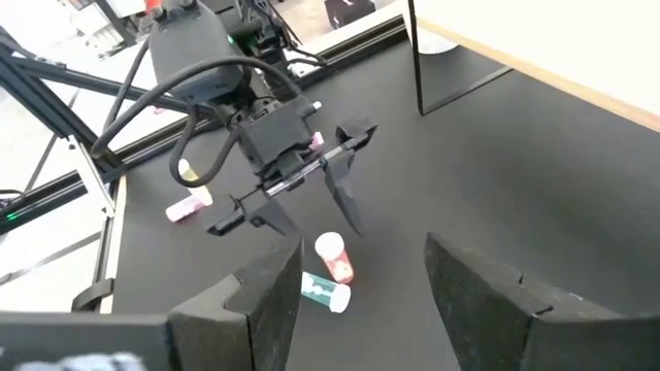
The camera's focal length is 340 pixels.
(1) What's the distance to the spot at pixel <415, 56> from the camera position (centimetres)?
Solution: About 43.1cm
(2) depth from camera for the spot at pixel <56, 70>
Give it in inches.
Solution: About 19.6in
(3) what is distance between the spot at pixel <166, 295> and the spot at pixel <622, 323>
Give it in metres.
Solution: About 0.452m
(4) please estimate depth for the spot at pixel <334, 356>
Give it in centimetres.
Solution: About 30.4cm
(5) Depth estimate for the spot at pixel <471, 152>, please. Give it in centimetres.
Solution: About 42.3cm
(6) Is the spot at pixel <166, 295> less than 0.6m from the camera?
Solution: Yes
